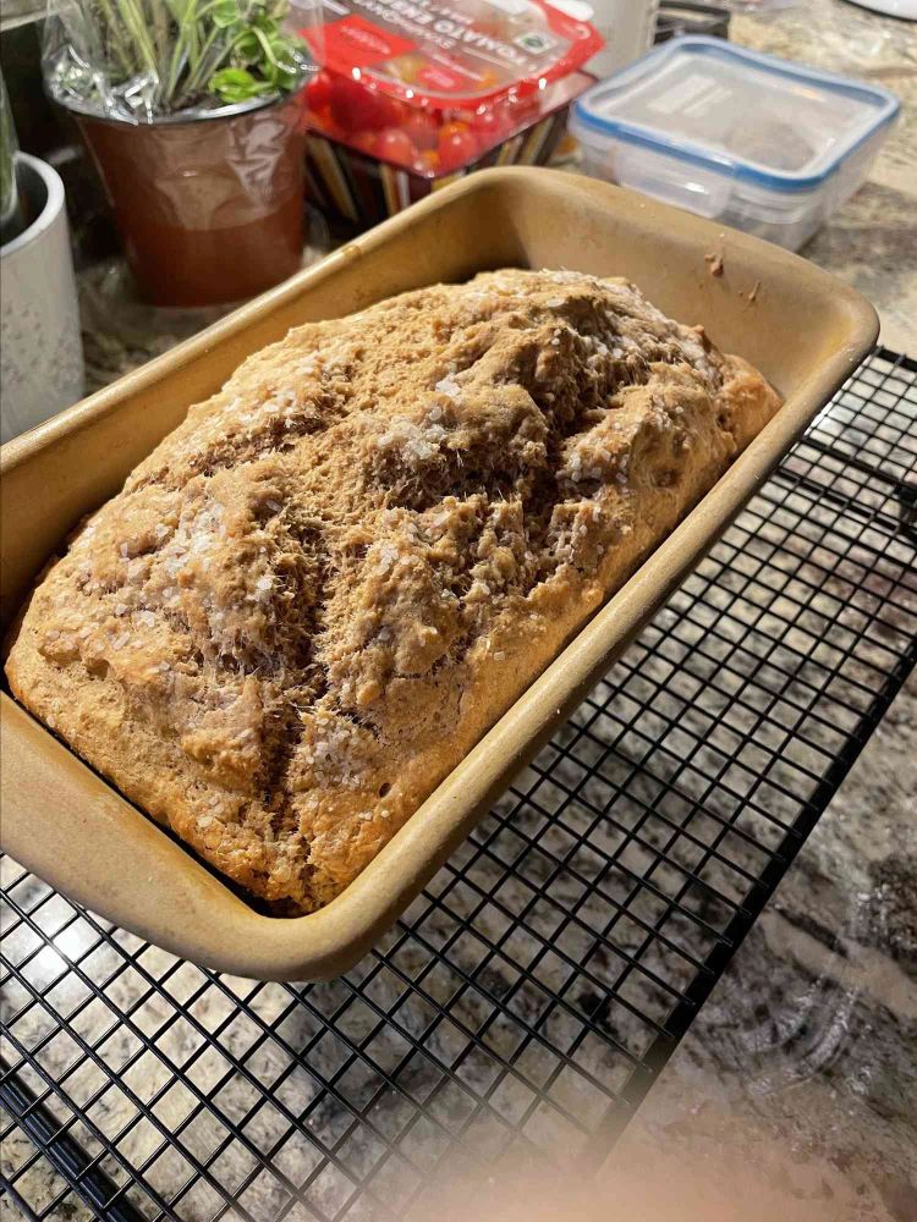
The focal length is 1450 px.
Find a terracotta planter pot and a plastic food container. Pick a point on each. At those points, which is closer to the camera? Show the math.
Terracotta planter pot: at (207, 198), depth ≈ 69.1 cm
Plastic food container: at (734, 135), depth ≈ 80.1 cm
Depths: 69.1 < 80.1
Closer to the camera: terracotta planter pot
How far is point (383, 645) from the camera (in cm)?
49.7
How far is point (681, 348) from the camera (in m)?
0.58
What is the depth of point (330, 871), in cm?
47.7
